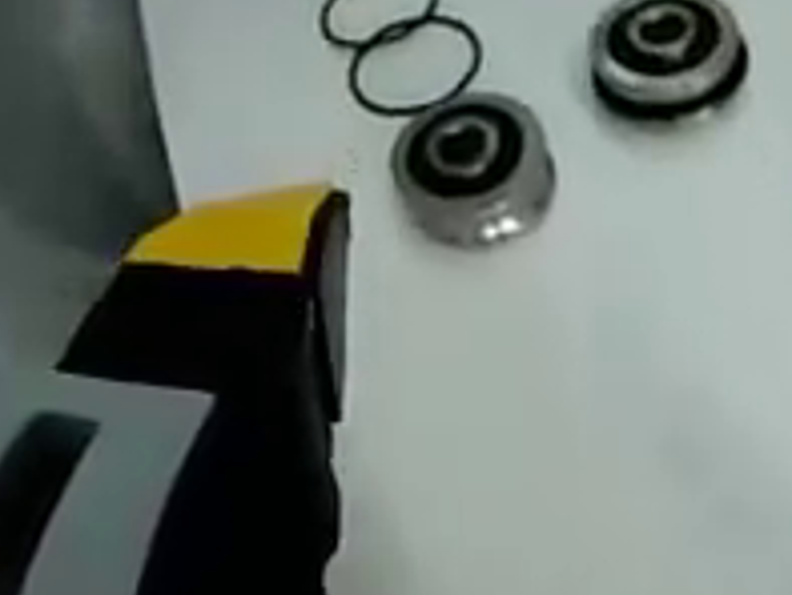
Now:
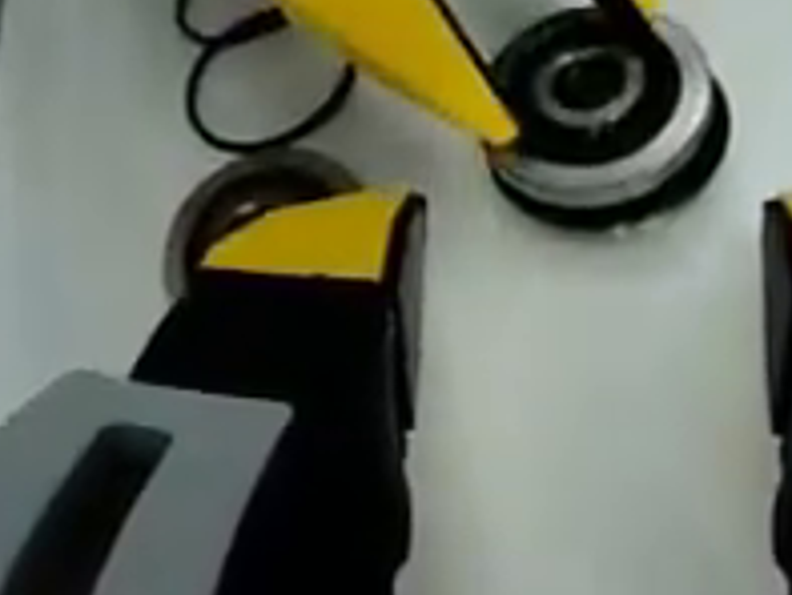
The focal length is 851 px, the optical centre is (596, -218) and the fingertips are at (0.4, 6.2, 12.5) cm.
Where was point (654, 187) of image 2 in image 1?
[708, 89]
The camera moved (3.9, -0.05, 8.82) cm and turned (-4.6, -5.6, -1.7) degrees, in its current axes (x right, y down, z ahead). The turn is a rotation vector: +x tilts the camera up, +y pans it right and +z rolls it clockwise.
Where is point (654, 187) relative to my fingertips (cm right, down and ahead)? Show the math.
Match in image 1: (708, 89)
Lens distortion: significant, but it mostly cancels in the depth
Without the rotation = (708, 89) rotated by (4.6, 5.6, 1.7) degrees = (782, 23)
Parallax in y = 23 - 187 = -164 px
Pixels from centre = 23 - (-218) = 241 px
Depth = (focal length · move down - pixels from centre · move ahead) / parallax = (851 · (-0.05) - 241 · 8.82) / (-164) = (-42.55 - 2125.62) / (-164) = -2168.17 / (-164) = 13.2 cm
Right of the camera ≈ 1.0 cm
Down from the camera ≈ 6.8 cm
From the fingertips = (right, down, depth) - fingertips = (1.0, 6.8, 13.2) - (0.4, 6.2, 12.5) = (0.6, 0.6, 0.7) cm
Would the fingertips close on that exact spot? maybe
